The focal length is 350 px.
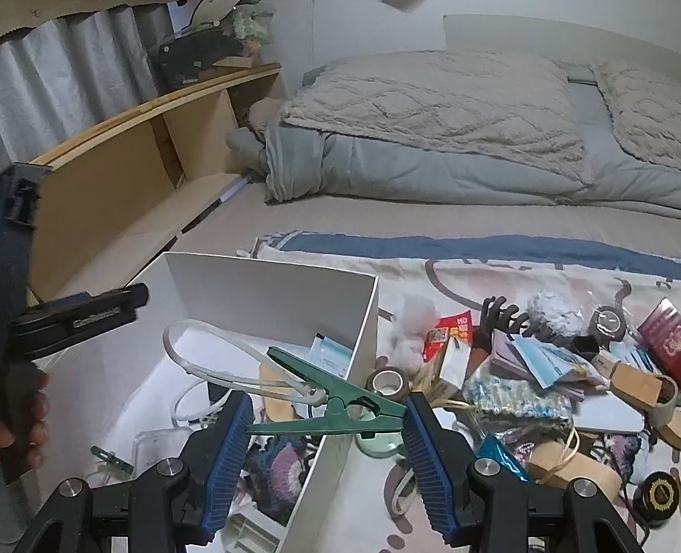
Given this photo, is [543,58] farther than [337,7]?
No

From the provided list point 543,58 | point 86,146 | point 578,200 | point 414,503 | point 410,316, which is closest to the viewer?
point 414,503

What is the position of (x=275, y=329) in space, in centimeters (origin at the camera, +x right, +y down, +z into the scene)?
(-7.6, 6.2, 40.1)

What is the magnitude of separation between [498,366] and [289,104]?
0.721 m

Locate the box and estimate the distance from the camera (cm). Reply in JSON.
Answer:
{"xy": [353, 369], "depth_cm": 24.5}

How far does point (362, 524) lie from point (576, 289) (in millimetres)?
362

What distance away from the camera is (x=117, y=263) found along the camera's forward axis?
2.094ft

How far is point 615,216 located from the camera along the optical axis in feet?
1.822

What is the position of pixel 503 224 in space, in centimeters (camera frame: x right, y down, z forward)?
(29.6, -10.0, 58.6)

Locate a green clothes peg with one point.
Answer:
(332, 407)

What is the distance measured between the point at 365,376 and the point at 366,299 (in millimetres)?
73

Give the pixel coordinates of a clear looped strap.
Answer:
[210,356]

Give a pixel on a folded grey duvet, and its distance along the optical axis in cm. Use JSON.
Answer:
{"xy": [439, 129], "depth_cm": 67.6}

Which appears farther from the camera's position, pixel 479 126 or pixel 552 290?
pixel 479 126

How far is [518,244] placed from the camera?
1.521 ft

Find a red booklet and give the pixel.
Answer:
(671, 343)

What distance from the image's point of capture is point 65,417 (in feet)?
0.807

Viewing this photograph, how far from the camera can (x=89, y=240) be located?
0.711 meters

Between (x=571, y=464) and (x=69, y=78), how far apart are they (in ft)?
3.834

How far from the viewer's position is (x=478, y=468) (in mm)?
72

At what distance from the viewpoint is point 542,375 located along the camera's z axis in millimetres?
232

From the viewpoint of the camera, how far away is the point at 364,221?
2.152 feet
